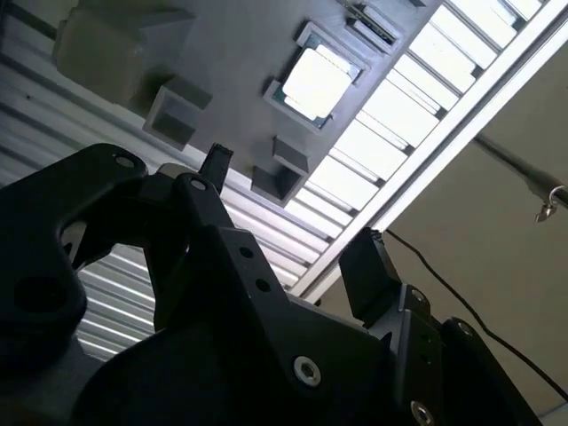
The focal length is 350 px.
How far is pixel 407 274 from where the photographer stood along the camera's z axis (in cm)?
148.8

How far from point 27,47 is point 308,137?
0.23 metres

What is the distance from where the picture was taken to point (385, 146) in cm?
31.6

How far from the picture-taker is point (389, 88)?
28.9 cm

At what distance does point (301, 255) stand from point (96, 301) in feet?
0.82

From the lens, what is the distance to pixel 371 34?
0.24 m

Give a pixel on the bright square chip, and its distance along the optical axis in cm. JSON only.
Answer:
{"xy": [315, 81], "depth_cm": 26.4}

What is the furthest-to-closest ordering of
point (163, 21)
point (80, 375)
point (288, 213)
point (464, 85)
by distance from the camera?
point (288, 213), point (464, 85), point (163, 21), point (80, 375)

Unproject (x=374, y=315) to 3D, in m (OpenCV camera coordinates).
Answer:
(0.031, 0.036, 0.121)

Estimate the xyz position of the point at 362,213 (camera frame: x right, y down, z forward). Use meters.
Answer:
(0.079, 0.001, 0.351)

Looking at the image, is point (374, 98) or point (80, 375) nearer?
point (80, 375)

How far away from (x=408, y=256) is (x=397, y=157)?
1.21 m

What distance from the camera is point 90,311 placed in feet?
1.38

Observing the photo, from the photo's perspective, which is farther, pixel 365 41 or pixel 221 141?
pixel 221 141

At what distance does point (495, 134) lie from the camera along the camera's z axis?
1184mm

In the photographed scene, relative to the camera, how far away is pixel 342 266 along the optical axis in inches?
6.04

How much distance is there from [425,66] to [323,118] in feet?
0.30

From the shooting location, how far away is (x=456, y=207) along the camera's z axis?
128.9 cm
